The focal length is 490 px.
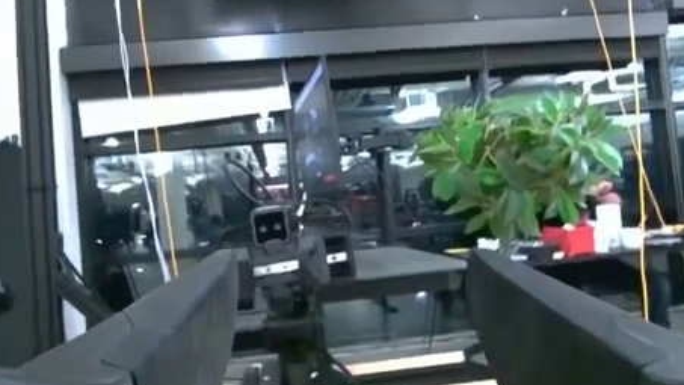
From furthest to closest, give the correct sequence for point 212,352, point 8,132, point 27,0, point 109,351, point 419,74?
point 419,74 > point 8,132 > point 27,0 > point 212,352 > point 109,351

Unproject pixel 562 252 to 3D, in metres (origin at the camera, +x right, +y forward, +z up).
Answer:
(1.154, 2.638, -0.316)

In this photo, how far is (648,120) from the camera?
4035mm

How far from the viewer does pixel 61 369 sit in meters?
0.056

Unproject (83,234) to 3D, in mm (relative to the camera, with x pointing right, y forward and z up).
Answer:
(-1958, 3579, -320)

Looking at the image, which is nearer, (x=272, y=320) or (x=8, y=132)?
(x=272, y=320)

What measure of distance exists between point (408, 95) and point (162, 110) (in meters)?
1.953

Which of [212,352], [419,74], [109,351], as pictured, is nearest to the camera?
[109,351]

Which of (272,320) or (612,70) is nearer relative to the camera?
(272,320)

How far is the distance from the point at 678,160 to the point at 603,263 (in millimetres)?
1716

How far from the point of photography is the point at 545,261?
2.564 metres

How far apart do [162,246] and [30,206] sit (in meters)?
3.119

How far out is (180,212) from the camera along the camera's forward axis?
11.970ft

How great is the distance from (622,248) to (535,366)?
9.723 feet

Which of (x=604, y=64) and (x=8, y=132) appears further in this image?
(x=604, y=64)

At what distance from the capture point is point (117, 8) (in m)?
3.463

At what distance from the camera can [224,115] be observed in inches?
143.32

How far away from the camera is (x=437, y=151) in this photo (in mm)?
612

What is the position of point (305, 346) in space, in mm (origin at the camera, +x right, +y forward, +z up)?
(-56, 744, -234)

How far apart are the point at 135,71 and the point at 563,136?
11.701 feet

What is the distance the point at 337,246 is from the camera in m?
0.617

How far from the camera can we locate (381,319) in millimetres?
3438

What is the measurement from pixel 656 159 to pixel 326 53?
2.795 m
